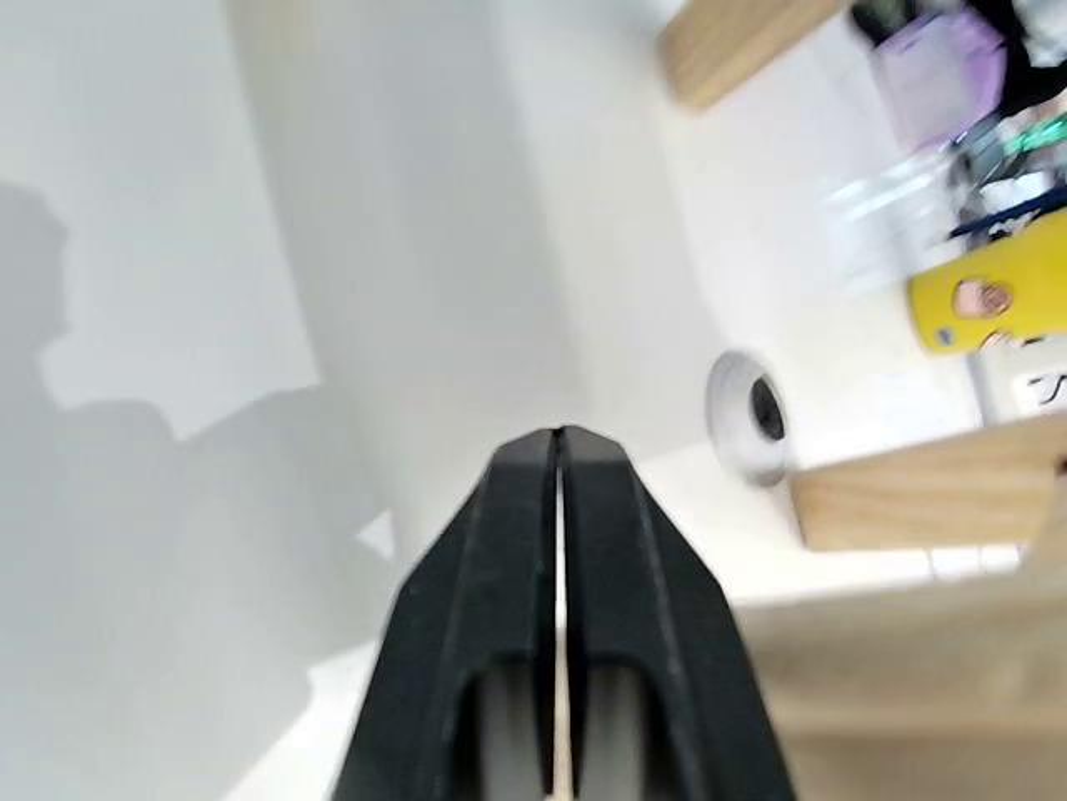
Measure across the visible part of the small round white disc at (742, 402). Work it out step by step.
Physical size ≈ 6.1 cm
Edge pixels: (735, 351), (756, 486)
Size in pixels = √((756 - 735)² + (486 - 351)²) = 137 px
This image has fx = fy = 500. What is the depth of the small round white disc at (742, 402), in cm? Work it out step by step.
Depth = focal length · physical size / size in pixels = 500 · 6.1 / 137 = 22.3 cm
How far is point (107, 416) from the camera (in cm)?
9.2
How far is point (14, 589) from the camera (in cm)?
7.9
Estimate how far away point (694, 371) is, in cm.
20.5
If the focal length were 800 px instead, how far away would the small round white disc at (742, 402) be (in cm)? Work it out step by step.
Depth = focal length · physical size / size in pixels = 800 · 6.1 / 137 = 35.6 cm
